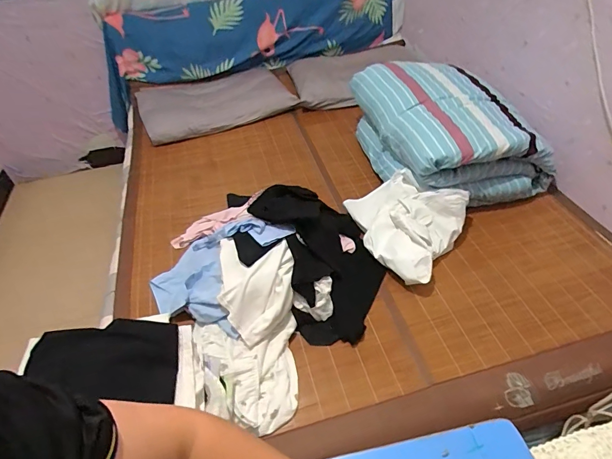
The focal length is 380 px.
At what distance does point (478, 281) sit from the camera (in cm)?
111.9

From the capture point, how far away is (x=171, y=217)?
136.5 centimetres

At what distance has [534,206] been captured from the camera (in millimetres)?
1310

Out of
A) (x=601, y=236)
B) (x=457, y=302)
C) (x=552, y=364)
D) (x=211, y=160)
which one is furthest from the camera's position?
(x=211, y=160)

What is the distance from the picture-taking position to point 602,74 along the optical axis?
1145 mm

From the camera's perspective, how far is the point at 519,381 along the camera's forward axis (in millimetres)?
899

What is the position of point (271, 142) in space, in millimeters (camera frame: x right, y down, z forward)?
(-152, -387, 1687)

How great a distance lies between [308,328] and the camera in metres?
1.009

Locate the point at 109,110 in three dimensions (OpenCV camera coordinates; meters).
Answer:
(-1.163, -0.704, 2.245)

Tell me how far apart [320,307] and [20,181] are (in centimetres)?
220.0

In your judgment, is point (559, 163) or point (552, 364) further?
point (559, 163)

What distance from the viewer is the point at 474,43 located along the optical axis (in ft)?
5.373

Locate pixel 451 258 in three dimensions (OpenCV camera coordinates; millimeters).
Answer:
(455, 90, 1185)

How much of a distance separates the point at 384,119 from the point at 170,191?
2.799 feet

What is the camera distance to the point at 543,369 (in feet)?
3.001

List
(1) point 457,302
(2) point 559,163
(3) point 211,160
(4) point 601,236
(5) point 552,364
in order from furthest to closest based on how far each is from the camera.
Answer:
1. (3) point 211,160
2. (2) point 559,163
3. (4) point 601,236
4. (1) point 457,302
5. (5) point 552,364

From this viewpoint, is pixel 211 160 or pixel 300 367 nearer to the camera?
pixel 300 367

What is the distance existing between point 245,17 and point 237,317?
1646 mm

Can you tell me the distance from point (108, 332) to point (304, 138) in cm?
125.9

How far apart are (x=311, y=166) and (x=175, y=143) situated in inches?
24.69

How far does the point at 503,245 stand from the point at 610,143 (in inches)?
17.68

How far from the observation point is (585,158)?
4.117ft
